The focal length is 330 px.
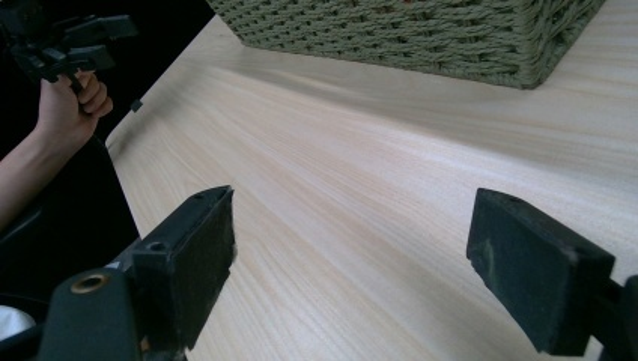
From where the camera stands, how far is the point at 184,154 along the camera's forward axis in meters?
0.37

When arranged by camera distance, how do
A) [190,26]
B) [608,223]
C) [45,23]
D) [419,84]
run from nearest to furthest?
[608,223] < [419,84] < [45,23] < [190,26]

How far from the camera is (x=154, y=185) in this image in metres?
0.37

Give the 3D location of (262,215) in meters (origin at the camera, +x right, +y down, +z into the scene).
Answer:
(-0.041, 0.026, 0.240)

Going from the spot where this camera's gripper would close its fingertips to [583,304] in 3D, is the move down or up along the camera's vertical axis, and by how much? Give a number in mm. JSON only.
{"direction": "down", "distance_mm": 18}

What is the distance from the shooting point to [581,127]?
14.7 centimetres

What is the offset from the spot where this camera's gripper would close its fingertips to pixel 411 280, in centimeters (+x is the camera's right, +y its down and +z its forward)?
(3.5, 4.1, 4.3)

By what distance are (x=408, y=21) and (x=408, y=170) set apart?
89 millimetres

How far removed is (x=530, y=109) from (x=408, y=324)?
12.3cm

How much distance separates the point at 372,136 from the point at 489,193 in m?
0.13

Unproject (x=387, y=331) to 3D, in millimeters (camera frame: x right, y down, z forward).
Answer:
(32, 69, 149)

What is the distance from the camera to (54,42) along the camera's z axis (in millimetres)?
401

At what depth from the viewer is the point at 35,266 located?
1.570 ft

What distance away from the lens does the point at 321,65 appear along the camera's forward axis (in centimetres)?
30.4

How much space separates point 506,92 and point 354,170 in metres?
0.10

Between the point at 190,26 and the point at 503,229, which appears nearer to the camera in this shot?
the point at 503,229

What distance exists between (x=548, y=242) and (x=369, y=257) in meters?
0.11

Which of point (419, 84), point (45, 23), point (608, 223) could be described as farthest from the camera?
point (45, 23)

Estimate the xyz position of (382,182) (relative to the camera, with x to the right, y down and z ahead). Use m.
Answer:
(0.038, 0.001, 0.194)

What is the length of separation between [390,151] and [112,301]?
17.2 cm

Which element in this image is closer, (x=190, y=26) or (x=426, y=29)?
(x=426, y=29)

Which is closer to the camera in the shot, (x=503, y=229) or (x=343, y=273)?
(x=503, y=229)

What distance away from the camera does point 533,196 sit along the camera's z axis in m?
0.14

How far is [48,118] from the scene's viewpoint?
1.377 ft

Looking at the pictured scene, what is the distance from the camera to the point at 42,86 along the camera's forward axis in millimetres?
406

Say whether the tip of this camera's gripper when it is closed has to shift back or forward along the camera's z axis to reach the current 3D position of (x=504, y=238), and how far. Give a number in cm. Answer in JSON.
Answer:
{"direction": "back", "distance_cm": 3.0}

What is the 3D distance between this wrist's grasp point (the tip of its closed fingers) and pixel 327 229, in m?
0.09
